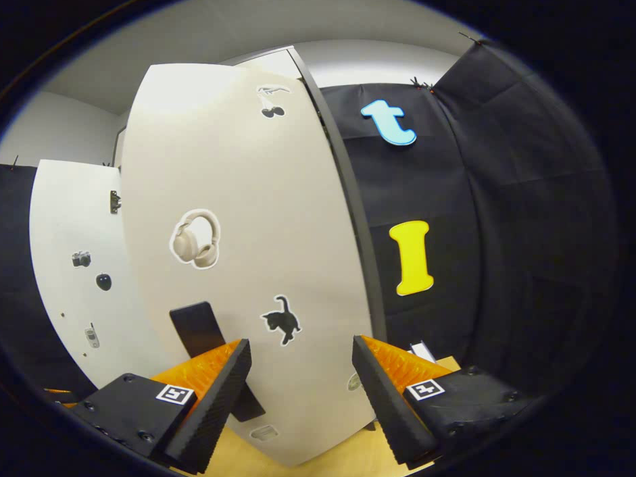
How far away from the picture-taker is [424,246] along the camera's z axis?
29.48 inches

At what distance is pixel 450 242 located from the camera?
2.470 ft

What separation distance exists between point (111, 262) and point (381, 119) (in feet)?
3.436

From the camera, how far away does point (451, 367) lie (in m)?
0.562

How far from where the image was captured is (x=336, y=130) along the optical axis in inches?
11.17

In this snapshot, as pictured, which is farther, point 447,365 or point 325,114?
point 447,365

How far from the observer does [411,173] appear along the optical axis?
2.467 ft

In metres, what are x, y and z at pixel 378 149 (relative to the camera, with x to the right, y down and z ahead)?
(0.242, -0.388, 0.751)

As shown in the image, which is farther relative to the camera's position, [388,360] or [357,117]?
[357,117]

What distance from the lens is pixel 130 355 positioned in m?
0.252

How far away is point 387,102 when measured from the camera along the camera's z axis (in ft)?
2.550

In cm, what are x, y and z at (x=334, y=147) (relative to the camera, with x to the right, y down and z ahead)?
(2.6, -14.5, 28.1)

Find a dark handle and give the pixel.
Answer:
(197,327)

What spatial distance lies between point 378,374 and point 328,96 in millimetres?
1090

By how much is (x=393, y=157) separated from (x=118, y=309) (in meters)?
0.993

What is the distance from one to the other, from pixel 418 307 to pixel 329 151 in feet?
2.459

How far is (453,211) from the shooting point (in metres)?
0.753

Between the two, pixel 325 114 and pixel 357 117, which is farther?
pixel 357 117
